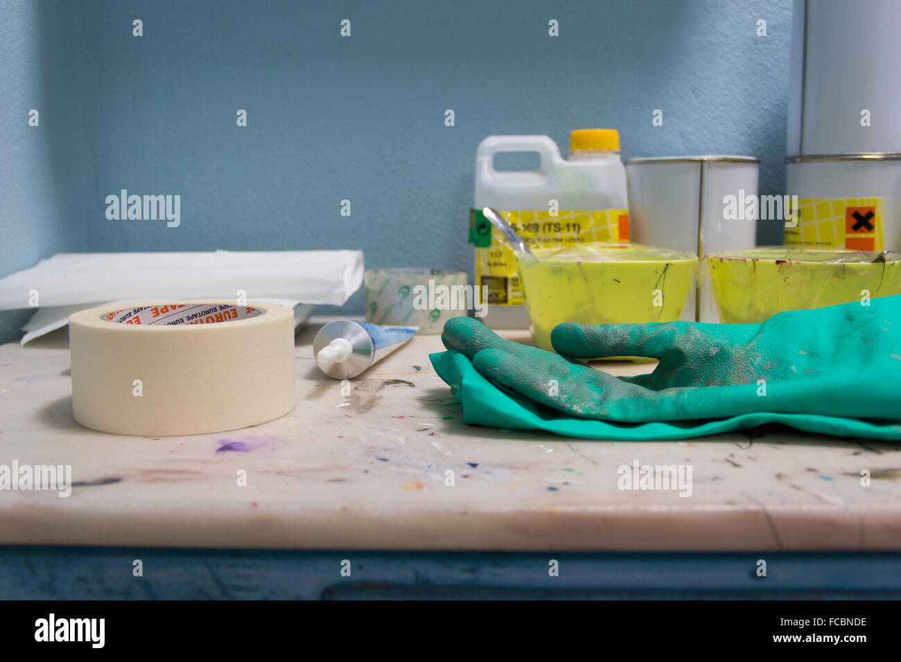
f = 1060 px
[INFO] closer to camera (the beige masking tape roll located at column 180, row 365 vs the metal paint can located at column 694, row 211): the beige masking tape roll
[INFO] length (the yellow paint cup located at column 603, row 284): 11.1 centimetres
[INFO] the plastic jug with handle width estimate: 13.2 centimetres
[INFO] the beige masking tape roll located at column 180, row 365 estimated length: 11.3 centimetres
